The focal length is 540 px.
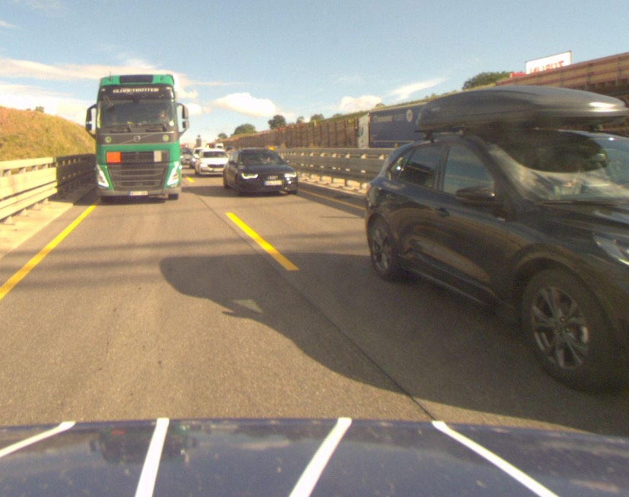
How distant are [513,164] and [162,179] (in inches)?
445

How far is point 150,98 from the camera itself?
1395cm

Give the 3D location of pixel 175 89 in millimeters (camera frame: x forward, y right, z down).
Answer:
(17001, -4582, -5209)

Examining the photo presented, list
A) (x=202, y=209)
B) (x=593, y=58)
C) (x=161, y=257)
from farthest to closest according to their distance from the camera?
(x=593, y=58) > (x=202, y=209) > (x=161, y=257)

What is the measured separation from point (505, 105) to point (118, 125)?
21.2 m

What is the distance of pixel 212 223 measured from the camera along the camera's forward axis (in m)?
11.6

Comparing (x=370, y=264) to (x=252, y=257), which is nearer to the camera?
(x=370, y=264)

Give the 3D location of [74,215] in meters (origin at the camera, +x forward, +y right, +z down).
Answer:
(12.84, -6.10, -0.69)

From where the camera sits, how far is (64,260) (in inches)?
309

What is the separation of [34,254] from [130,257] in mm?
1679

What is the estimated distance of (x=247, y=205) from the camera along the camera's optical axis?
14.9 meters

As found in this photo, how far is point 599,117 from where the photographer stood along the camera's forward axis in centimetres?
3427

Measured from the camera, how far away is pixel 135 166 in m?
14.0

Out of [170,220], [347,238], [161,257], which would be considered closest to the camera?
[161,257]

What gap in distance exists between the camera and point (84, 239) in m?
9.57

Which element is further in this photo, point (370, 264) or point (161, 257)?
point (161, 257)

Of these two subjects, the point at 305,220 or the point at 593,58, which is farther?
the point at 593,58

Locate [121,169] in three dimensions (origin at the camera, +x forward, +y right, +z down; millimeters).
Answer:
(13901, -5247, -2051)

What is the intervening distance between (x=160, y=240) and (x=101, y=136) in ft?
18.9

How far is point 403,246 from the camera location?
19.5 feet

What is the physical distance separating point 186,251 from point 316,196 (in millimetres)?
9013

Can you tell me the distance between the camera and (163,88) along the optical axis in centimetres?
1471

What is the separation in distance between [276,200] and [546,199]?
10950 millimetres
